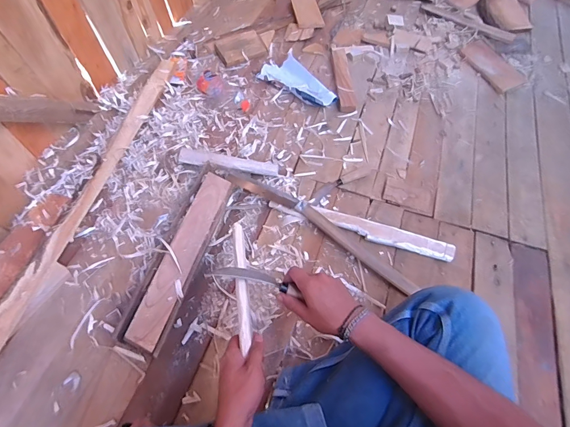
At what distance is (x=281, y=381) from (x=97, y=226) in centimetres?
52.4

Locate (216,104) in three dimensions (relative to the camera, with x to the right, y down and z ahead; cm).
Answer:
(-20.1, -32.3, 101.2)

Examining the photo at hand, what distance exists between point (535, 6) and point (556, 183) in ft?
2.940

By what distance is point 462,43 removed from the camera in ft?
3.843

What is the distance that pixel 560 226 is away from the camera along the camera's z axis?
33.44 inches

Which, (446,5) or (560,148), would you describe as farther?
(446,5)

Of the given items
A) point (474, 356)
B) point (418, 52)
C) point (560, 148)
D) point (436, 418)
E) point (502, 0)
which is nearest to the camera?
point (436, 418)

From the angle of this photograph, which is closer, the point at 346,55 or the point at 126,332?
the point at 126,332

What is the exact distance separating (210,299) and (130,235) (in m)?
0.238

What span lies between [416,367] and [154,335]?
0.465m

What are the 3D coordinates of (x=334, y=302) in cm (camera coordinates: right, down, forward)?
(7.2, 12.9, 50.7)

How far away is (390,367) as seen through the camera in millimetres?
462

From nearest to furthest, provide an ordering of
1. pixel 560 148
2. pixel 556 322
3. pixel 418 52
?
pixel 556 322, pixel 560 148, pixel 418 52

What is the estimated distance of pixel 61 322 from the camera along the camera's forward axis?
0.698 meters

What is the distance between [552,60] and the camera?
1167 mm

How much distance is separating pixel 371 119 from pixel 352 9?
1.885 ft

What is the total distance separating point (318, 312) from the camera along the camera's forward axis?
502 mm

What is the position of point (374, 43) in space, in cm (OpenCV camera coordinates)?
(31.5, -60.0, 117.2)

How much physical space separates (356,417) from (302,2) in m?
1.301

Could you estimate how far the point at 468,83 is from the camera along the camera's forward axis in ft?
3.585

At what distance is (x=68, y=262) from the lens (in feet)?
2.463

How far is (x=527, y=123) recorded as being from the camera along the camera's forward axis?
0.998 metres
